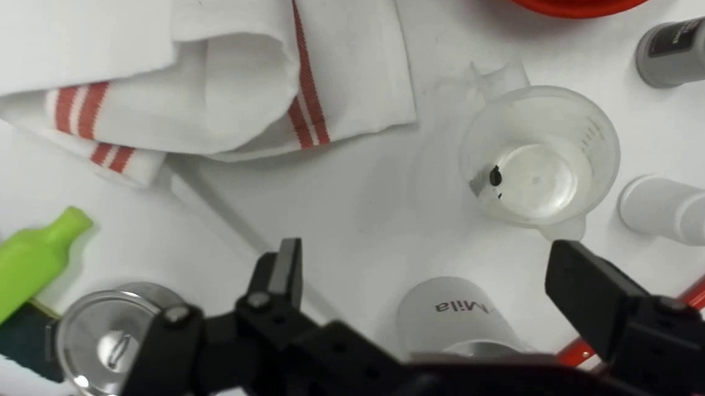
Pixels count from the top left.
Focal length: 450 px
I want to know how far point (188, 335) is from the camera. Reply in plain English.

The depth of point (188, 335) is 9.9 centimeters.

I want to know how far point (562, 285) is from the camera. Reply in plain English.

The depth of point (562, 285) is 15.4 centimeters.

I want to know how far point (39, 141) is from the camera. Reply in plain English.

The depth of point (39, 141) is 34.3 centimeters.

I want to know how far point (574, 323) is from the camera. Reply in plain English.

The depth of point (574, 323) is 14.7 centimeters.

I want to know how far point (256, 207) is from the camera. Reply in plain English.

The depth of point (256, 207) is 35.4 centimeters.

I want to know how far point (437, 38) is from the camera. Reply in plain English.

The depth of point (437, 38) is 33.0 centimeters.

